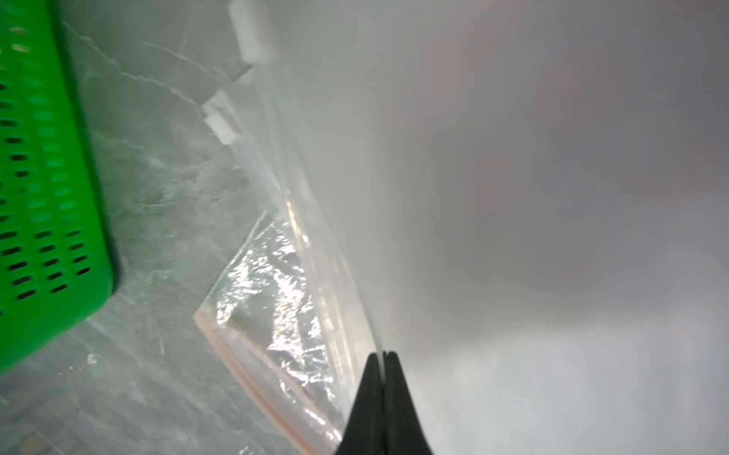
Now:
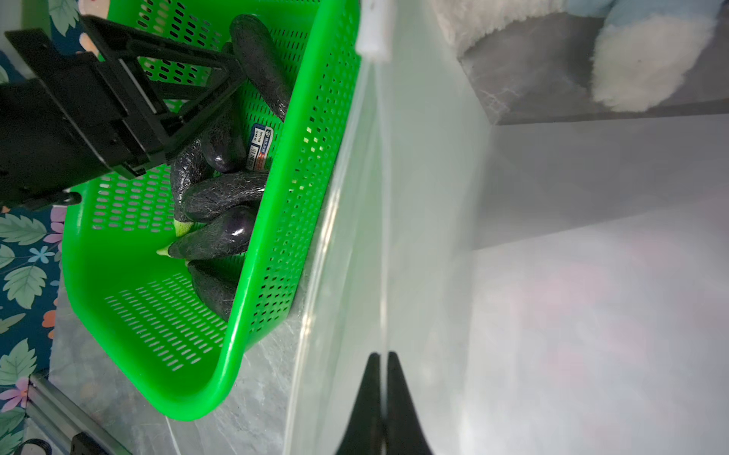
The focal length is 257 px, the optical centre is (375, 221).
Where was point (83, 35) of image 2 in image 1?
moved
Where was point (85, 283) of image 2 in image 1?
out of view
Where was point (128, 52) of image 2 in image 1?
moved
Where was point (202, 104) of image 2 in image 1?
moved
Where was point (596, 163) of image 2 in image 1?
out of view
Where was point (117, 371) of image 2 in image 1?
out of view
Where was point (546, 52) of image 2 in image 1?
out of view
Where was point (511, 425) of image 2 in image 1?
[438, 303]
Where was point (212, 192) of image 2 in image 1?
out of view
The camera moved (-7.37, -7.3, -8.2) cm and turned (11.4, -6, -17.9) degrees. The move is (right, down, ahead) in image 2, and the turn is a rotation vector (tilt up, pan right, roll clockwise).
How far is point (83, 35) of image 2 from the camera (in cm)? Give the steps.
In image 1: it moved, so can't triangulate
Estimated depth ≈ 14.4 cm
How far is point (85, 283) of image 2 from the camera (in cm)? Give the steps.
In image 1: out of view, so can't triangulate
Estimated depth ≈ 26.6 cm
